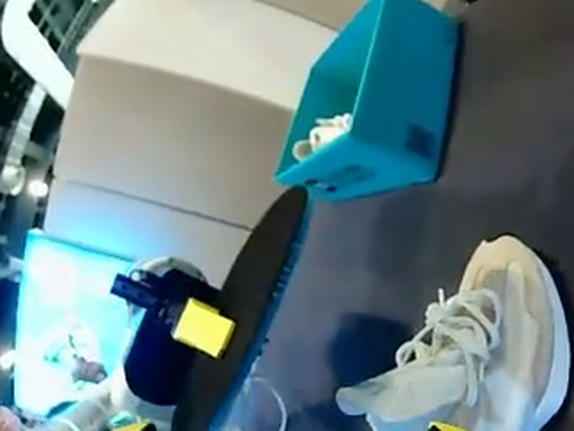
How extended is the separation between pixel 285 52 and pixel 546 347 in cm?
198.3

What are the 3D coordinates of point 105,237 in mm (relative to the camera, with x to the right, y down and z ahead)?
(-1010, 85, 1904)

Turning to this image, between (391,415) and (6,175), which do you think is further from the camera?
(6,175)

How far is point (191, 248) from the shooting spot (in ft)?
6.625

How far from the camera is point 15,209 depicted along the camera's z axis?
5735 mm

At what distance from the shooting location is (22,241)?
5.783 metres

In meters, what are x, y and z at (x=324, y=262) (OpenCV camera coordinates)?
(0.077, 0.096, 0.764)

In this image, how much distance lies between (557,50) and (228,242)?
1.892 metres

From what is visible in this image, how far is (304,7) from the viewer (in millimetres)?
2041

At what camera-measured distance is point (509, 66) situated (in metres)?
0.390

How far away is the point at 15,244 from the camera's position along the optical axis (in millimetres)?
5736

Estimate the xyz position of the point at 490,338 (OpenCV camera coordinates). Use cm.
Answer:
(14.4, 8.0, 22.4)

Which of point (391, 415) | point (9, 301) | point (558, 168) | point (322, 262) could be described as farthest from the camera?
point (9, 301)

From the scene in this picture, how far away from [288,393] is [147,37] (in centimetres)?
174.6

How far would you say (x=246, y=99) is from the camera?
1.757 meters

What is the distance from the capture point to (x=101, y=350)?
1619mm

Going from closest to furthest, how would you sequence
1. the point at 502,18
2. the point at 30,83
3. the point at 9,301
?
the point at 502,18, the point at 30,83, the point at 9,301

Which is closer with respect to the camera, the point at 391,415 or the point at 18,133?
the point at 391,415

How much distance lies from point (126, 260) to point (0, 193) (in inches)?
241.27

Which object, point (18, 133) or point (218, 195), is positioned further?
point (18, 133)

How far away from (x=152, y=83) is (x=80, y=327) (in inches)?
48.68

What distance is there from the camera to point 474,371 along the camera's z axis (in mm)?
205

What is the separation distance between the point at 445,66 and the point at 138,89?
5.084ft
